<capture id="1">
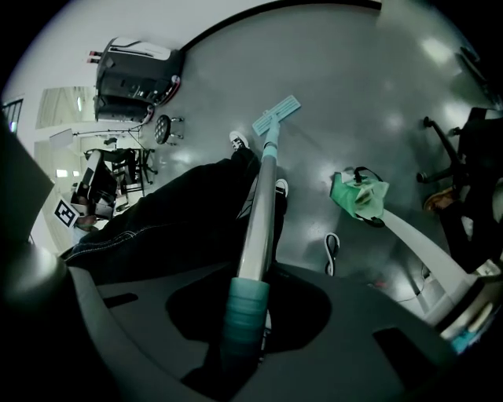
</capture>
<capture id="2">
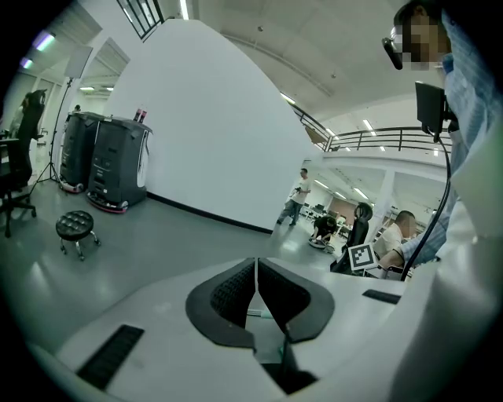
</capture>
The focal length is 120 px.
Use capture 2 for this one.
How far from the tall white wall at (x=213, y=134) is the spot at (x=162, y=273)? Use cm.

around 177.8 cm

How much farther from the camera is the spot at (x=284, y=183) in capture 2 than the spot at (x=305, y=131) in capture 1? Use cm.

142.7 cm

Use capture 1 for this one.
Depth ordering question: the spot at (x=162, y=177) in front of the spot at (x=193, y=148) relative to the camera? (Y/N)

N

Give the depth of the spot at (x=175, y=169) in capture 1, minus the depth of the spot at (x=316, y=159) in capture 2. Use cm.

-234.7 cm

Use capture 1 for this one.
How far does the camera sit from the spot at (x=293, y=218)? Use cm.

around 81.8 cm

